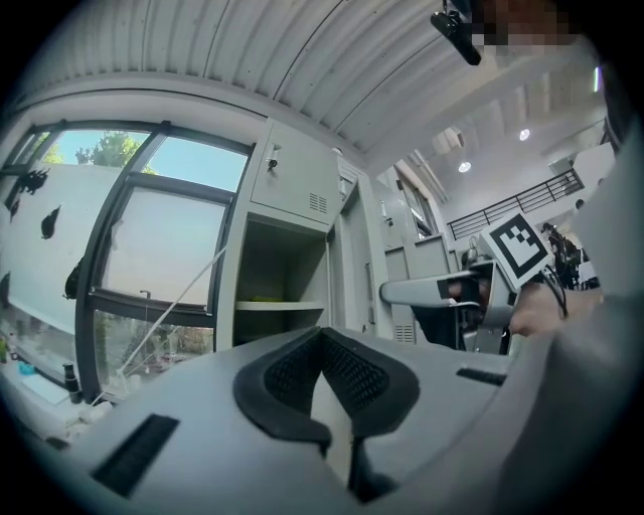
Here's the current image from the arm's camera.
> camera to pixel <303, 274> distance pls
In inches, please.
Its depth is about 23.4 inches.
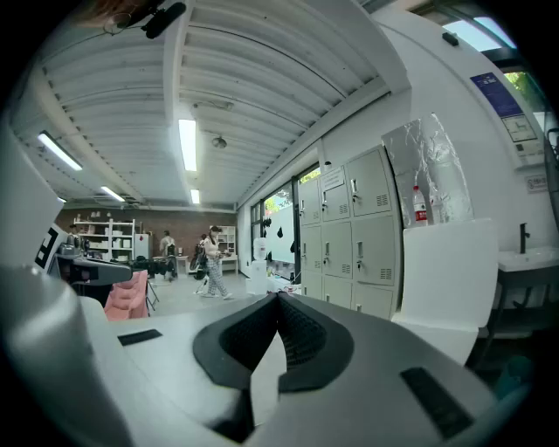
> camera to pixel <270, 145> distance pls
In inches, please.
Its depth is about 85.1 inches.
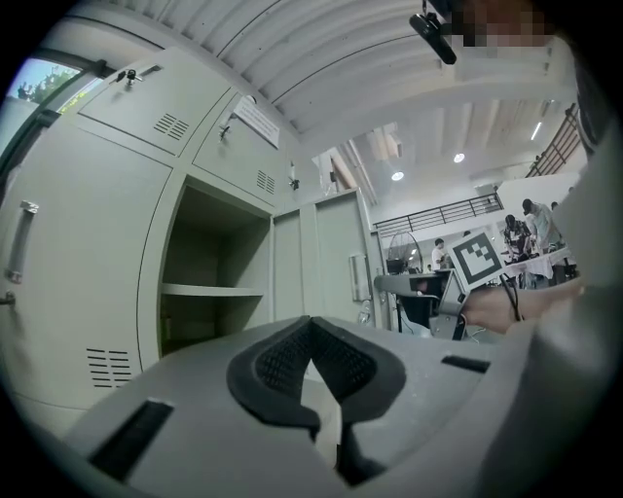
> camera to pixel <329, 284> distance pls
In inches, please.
Its depth is about 12.3 inches.
